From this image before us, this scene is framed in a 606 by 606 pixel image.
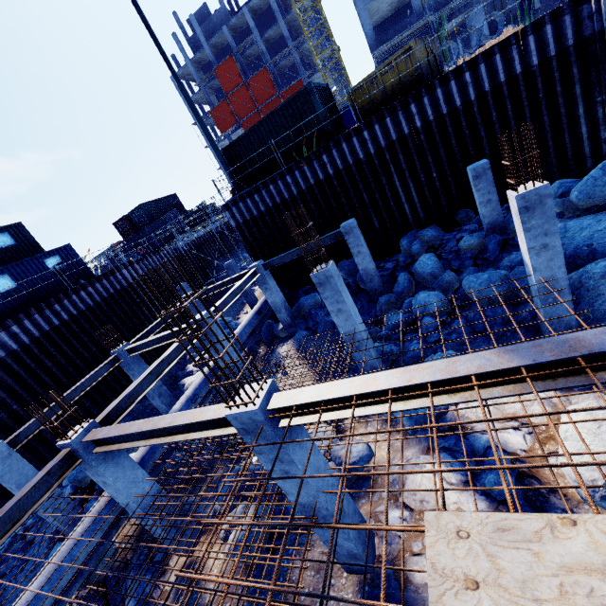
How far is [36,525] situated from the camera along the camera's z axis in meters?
11.6

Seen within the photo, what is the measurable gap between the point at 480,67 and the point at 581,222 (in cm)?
691

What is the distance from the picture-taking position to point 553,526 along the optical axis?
1811 mm

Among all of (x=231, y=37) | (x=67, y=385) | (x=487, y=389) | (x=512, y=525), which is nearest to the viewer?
(x=512, y=525)

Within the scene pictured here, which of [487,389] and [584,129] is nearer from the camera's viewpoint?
[487,389]

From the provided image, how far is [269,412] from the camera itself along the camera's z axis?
170 inches

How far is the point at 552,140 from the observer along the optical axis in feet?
37.6

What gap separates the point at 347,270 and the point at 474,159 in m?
7.02

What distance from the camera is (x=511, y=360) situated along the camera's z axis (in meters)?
3.03

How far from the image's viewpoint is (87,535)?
25.3 feet

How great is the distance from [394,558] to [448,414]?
326cm

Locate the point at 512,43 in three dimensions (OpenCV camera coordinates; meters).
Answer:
(7.26, -8.99, 10.48)

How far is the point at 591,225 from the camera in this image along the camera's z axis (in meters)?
8.23

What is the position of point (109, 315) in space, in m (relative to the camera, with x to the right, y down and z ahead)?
(-11.22, 0.74, 17.56)

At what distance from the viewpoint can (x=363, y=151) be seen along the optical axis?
13375 mm

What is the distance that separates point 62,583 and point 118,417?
12.7 feet

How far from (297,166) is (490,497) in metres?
13.9

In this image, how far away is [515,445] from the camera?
5.65 metres

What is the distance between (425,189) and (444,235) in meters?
2.17

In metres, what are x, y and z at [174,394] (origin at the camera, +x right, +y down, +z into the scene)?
(-7.18, 5.11, 16.95)

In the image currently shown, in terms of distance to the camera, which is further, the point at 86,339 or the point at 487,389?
the point at 86,339

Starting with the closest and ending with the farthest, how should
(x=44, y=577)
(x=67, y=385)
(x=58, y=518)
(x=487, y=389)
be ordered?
(x=487, y=389)
(x=44, y=577)
(x=58, y=518)
(x=67, y=385)
